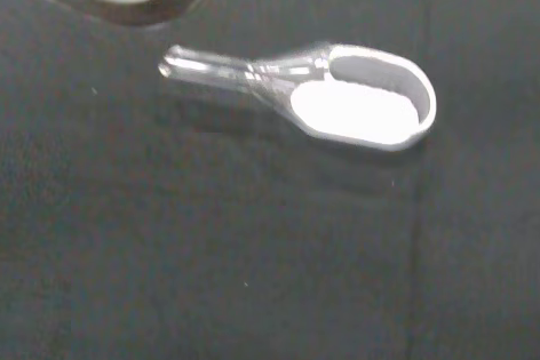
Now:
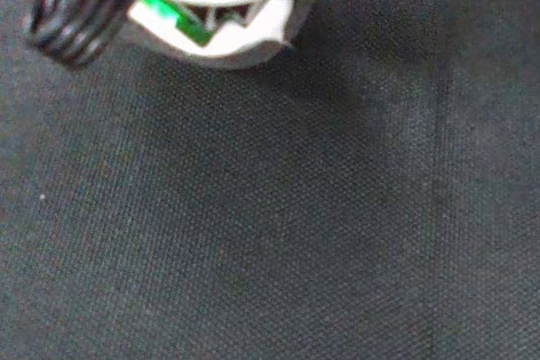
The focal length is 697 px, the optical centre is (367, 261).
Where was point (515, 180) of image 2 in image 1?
[451, 272]
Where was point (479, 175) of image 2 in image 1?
[435, 269]
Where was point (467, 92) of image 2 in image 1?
[430, 228]
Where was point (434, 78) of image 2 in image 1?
[415, 221]
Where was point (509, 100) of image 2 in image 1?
[450, 232]
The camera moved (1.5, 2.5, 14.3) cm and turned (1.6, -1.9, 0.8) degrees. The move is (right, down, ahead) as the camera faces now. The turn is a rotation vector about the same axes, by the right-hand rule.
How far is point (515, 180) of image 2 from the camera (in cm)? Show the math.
Same point in image 1: (451, 272)
Lens distortion: small
Corrected for the turn = (451, 272) rotated by (-1.6, 1.9, -0.8) degrees = (475, 290)
Disparity in y = 290 - 180 = 110 px
Pixels from centre = 290 - 261 = 29 px
Depth = (focal length × move down - pixels from centre × move ahead) / disparity = (697 × 2.5 - 29 × 14.3) / 110 = (1742.5 - 414.7) / 110 = 1327.8 / 110 = 12.1 cm
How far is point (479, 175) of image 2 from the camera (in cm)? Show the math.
Same point in image 1: (435, 269)
Lens distortion: small
Corrected for the turn = (435, 269) rotated by (-1.6, 1.9, -0.8) degrees = (459, 287)
Disparity in y = 287 - 175 = 112 px
Pixels from centre = 287 - 261 = 26 px
Depth = (focal length × move down - pixels from centre × move ahead) / disparity = (697 × 2.5 - 26 × 14.3) / 112 = (1742.5 - 371.8) / 112 = 1370.7 / 112 = 12.2 cm
